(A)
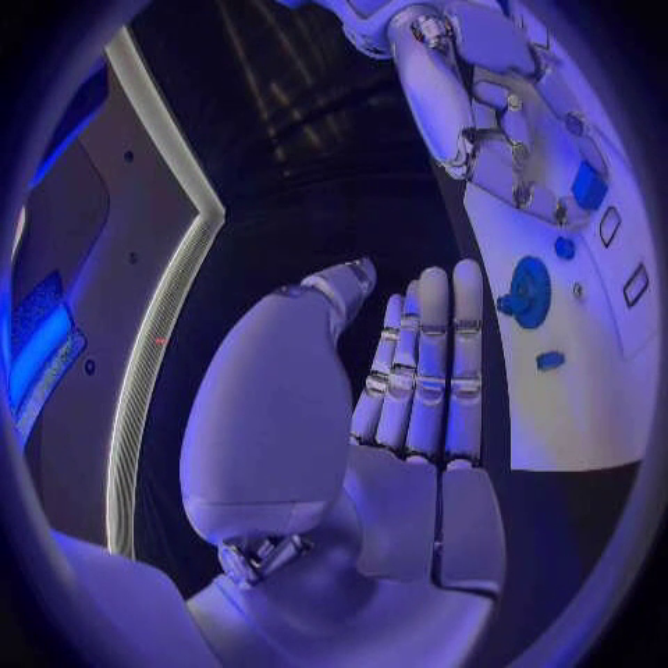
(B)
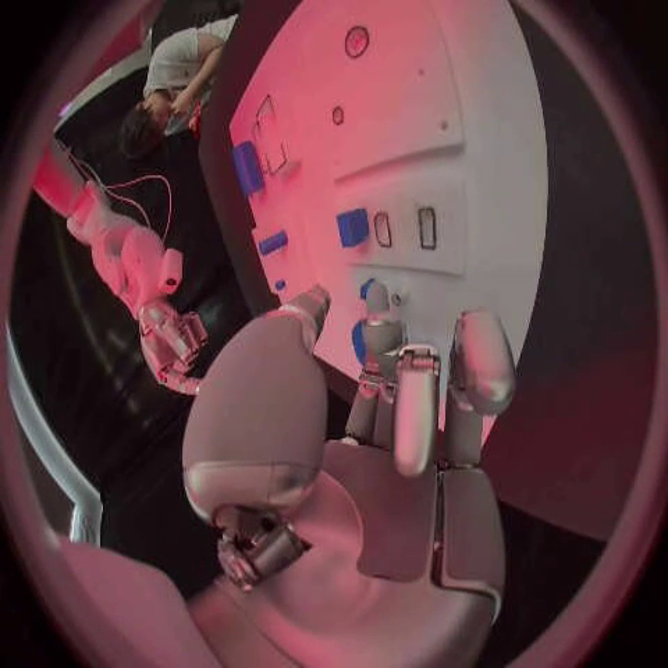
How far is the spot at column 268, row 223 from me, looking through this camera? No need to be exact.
27 centimeters
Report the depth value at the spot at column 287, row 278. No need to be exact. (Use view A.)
83 centimeters
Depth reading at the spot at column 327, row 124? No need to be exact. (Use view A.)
86 centimeters
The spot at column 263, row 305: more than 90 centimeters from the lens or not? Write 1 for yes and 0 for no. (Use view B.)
0
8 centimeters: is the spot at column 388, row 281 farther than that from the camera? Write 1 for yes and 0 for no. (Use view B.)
1
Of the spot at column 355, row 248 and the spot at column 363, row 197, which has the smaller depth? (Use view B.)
the spot at column 363, row 197
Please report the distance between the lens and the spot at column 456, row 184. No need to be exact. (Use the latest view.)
9 centimeters
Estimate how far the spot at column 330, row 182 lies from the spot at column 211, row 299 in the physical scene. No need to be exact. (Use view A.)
94 centimeters
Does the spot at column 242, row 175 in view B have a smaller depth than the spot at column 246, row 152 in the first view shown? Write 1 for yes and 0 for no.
1
